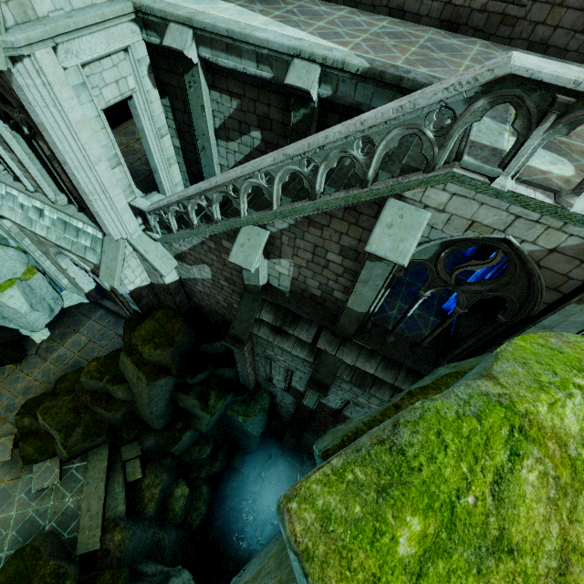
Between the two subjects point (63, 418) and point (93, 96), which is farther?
point (63, 418)

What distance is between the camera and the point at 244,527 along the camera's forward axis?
17891 mm

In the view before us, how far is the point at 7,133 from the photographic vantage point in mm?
8422

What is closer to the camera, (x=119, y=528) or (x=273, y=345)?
(x=273, y=345)

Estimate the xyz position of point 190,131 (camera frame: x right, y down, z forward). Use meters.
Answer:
(-3.31, -5.21, 9.51)

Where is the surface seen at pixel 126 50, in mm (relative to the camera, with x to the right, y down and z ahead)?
(-4236, -6173, 7469)

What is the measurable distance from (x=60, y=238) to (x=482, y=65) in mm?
13261

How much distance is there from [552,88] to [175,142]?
10.2 metres

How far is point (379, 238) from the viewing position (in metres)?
5.01

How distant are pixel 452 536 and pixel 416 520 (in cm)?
34

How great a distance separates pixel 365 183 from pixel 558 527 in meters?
4.76

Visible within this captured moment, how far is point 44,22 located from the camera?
19.0 ft

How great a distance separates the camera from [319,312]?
880cm

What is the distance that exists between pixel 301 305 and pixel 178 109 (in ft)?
23.5

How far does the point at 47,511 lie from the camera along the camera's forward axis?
11.6m

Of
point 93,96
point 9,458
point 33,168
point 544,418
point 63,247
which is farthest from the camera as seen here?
point 9,458

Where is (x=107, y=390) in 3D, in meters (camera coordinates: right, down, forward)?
(-7.64, 4.05, 12.07)

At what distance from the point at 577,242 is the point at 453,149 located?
7.26 ft

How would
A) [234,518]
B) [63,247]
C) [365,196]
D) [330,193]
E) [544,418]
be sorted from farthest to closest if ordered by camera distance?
1. [234,518]
2. [63,247]
3. [330,193]
4. [365,196]
5. [544,418]

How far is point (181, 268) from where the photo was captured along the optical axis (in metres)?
11.6

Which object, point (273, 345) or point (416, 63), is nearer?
point (416, 63)

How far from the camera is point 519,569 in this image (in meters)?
2.26

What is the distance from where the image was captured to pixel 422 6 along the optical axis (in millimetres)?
7551
